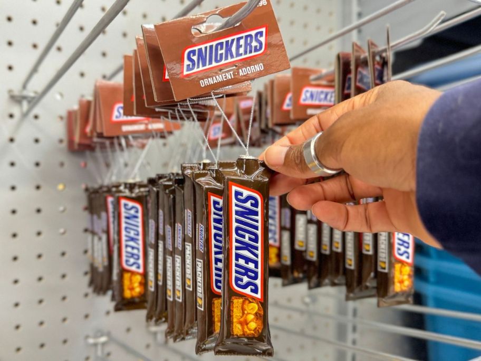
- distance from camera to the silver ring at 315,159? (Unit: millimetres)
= 326
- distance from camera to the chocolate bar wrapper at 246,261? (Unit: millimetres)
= 361
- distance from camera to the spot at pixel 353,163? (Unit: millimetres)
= 307
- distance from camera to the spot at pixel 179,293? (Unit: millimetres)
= 424
